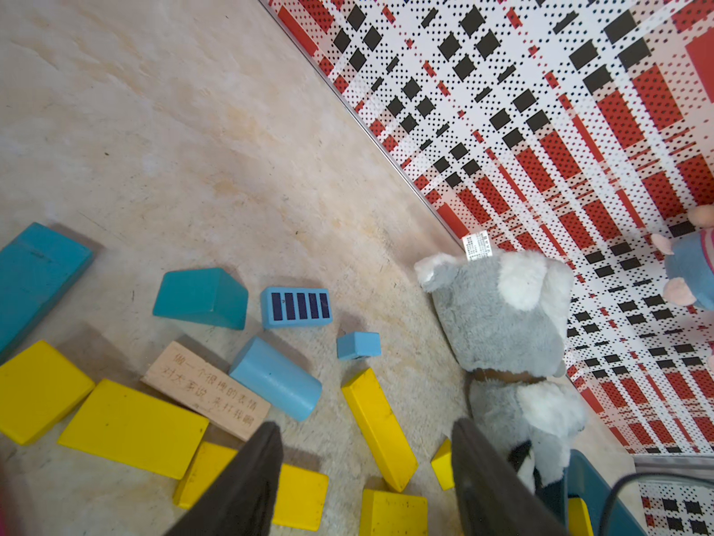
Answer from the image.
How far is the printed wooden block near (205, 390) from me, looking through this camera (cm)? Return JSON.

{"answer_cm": 18.9}

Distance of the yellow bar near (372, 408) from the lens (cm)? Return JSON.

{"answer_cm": 25.8}

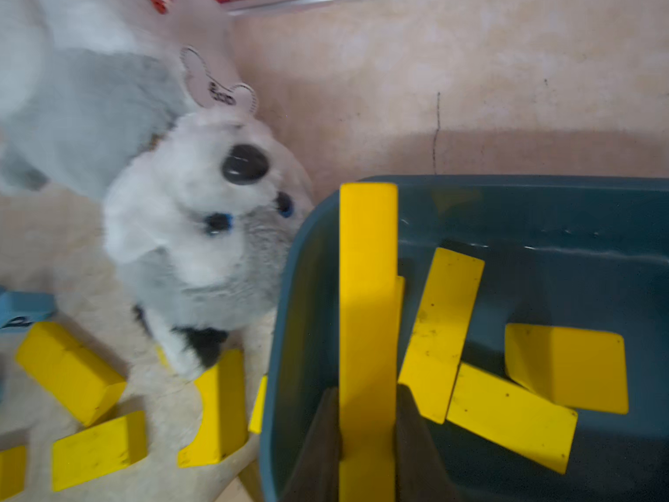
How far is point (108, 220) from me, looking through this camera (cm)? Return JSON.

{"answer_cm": 15.8}

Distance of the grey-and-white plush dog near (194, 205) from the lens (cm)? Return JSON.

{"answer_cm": 14.3}

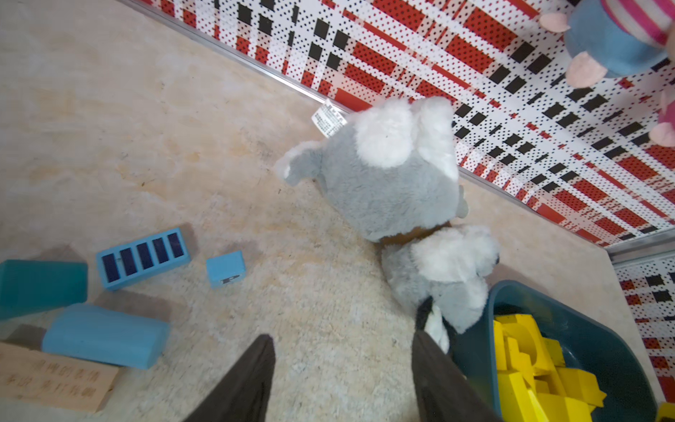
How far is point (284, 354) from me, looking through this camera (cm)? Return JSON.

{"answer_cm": 22.0}

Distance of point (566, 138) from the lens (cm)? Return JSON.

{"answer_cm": 40.1}

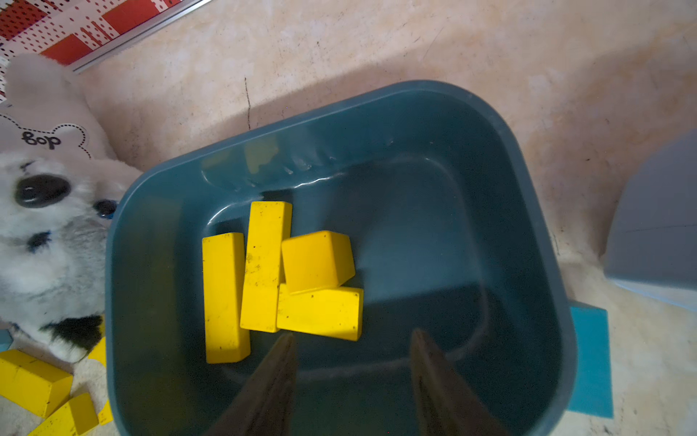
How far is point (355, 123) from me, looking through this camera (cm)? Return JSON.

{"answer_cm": 14.1}

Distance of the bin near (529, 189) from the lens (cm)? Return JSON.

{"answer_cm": 10.7}

